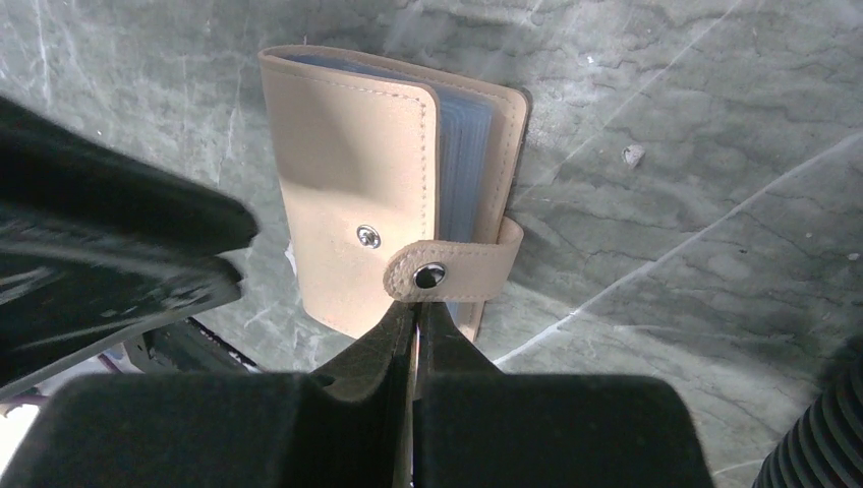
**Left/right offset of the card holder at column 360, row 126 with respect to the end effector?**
16 millimeters left

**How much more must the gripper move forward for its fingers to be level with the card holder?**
approximately 20 millimeters

